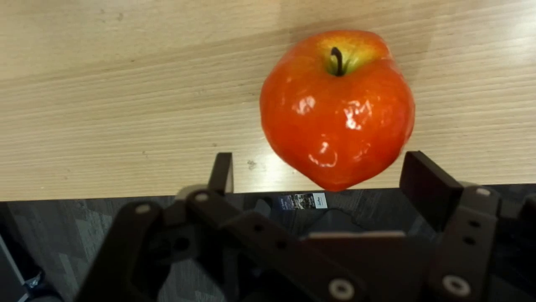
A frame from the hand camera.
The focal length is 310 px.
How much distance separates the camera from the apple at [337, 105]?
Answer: 13.4 centimeters.
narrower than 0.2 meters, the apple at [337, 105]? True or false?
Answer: True.
